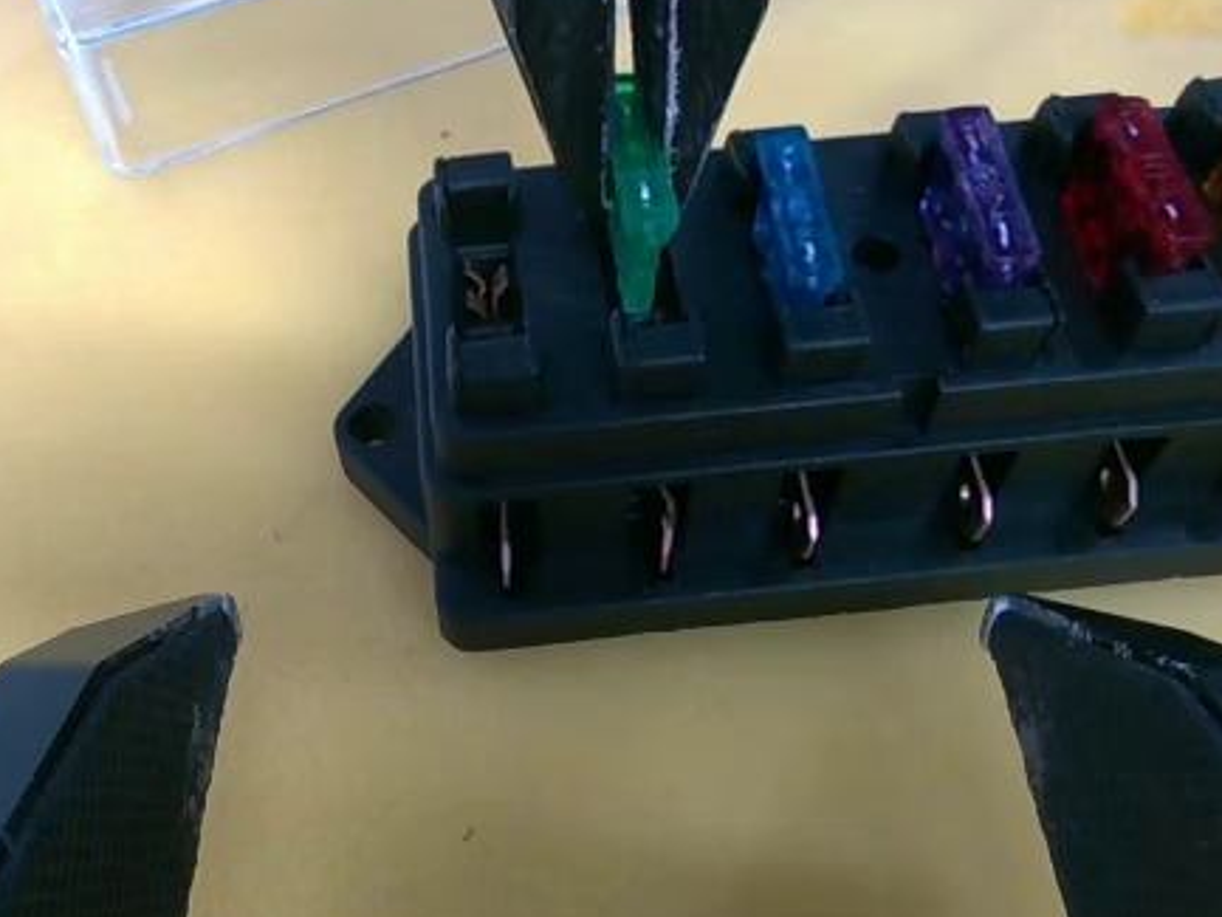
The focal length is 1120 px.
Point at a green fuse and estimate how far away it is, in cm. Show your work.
Pixel: (642, 201)
Opposite edges: (643, 114), (643, 314)
Apparent size = 314 - 114 = 200 px
Physical size ~ 1.9 cm
Depth = focal length * physical size / apparent size = 1120 * 1.9 / 200 = 10.6 cm
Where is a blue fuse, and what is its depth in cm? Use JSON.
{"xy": [794, 224], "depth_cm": 11.1}
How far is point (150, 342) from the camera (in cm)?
15.1
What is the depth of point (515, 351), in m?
0.106
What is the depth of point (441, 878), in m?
0.116
